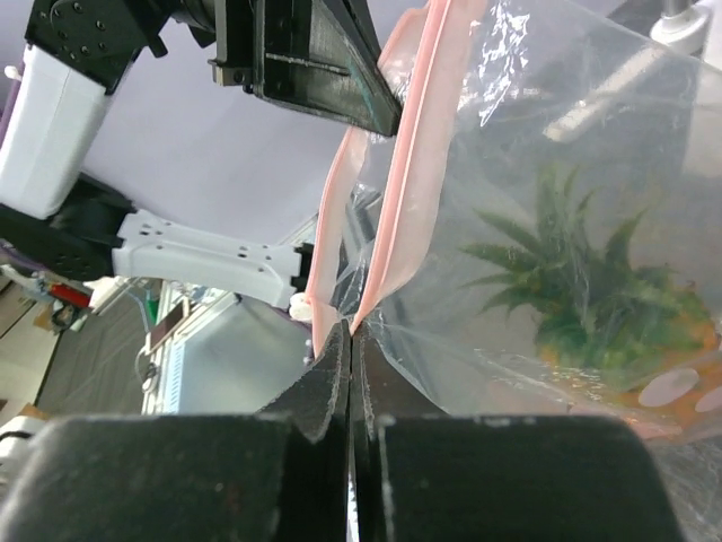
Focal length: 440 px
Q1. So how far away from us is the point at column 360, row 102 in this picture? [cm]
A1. ~21.3 cm

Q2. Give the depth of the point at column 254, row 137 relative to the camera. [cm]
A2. ~72.2 cm

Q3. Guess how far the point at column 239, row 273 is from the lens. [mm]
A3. ~492 mm

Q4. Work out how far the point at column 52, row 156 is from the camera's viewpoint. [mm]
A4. ~361 mm

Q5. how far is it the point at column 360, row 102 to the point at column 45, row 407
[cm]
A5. ~449.1 cm

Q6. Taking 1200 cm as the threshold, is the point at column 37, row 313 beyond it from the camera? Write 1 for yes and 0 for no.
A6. 0

